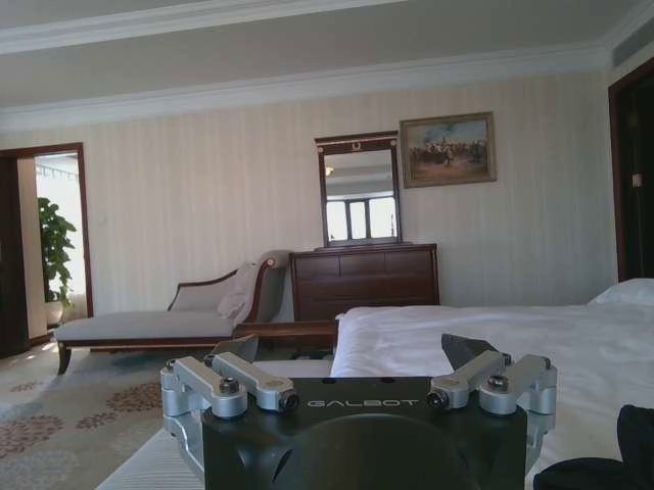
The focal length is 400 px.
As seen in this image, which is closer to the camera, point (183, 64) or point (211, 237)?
point (183, 64)

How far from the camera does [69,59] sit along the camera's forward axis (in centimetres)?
310.3

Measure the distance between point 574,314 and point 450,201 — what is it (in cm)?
230.5

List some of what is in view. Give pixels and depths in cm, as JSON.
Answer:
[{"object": "shirt", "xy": [604, 469], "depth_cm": 41.3}]

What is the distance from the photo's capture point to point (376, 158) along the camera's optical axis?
357.5 centimetres

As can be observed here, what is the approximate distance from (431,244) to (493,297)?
0.891 metres

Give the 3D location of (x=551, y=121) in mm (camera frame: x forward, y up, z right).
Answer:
(3431, 1117, 1926)

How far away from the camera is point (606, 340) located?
1.007 m

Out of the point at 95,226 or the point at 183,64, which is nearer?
the point at 183,64

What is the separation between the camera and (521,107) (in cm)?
346.0

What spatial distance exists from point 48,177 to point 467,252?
4.259m

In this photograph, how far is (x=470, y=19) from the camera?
9.508ft

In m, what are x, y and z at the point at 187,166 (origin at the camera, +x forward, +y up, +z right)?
(3.819, 0.806, -1.329)

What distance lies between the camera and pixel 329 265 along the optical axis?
320.3 centimetres

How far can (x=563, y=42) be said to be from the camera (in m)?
3.321

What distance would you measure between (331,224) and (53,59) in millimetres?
2542

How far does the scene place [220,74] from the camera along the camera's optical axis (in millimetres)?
3509
